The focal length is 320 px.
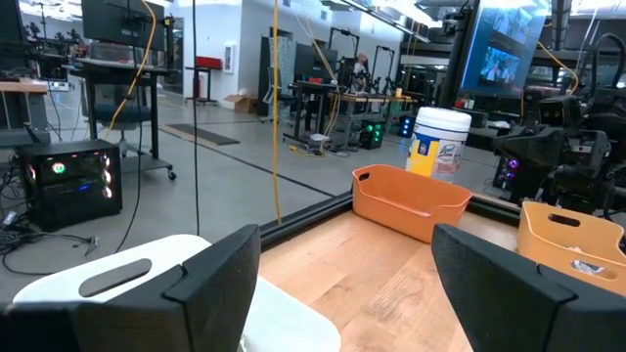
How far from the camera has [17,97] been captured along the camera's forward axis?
5.737ft

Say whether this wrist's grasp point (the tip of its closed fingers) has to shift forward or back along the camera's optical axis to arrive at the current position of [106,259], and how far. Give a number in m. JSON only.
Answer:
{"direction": "forward", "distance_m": 0.154}

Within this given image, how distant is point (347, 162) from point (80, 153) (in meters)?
2.825

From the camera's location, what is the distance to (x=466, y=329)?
0.087 meters

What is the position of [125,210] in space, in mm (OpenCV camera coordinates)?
(-1330, 219, 2202)

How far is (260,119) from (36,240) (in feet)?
13.921

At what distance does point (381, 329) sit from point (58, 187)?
2.177 metres

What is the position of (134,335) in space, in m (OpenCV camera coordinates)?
(-0.026, 0.023, 0.046)

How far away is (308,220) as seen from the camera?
538mm

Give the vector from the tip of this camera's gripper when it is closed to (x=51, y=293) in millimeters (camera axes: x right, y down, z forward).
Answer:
(-202, 64, 118)

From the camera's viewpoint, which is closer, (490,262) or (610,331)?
(610,331)

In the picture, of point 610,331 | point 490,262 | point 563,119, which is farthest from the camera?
point 563,119

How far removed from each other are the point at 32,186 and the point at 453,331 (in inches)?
89.27

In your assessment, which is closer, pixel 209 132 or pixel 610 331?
pixel 610 331

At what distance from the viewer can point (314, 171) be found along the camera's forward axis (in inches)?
138.87

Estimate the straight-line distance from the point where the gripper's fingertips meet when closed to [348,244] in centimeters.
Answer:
40.9

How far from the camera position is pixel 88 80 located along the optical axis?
233.6 cm

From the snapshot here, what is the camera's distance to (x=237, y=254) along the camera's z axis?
3.27 inches

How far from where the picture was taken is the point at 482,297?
0.079m

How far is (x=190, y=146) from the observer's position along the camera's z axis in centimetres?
397.2

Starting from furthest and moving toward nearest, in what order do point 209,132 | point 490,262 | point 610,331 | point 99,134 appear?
point 209,132 > point 99,134 > point 490,262 > point 610,331

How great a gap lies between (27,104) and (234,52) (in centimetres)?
426.5

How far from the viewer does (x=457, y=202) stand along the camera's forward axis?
0.603 meters

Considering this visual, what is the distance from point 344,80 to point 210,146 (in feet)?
6.617

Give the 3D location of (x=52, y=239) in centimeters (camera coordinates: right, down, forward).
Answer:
(-149.9, 34.0, 178.3)

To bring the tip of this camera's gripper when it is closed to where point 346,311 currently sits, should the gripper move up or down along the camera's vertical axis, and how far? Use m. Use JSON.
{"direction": "down", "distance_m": 0.131}
